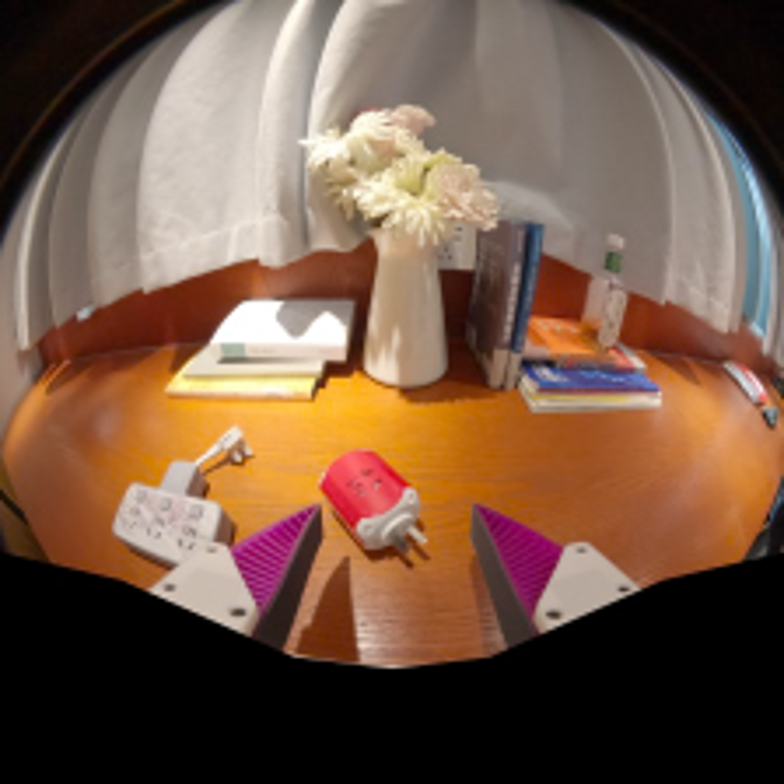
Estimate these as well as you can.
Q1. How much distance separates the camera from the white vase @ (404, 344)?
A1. 41.0 cm

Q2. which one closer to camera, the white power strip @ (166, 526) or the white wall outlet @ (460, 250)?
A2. The white power strip

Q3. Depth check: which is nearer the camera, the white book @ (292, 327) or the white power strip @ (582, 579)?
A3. The white power strip

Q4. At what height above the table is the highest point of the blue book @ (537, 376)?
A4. 2.8 cm

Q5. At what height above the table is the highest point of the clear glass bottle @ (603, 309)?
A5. 21.5 cm

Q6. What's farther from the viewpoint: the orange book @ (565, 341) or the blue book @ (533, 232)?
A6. The orange book

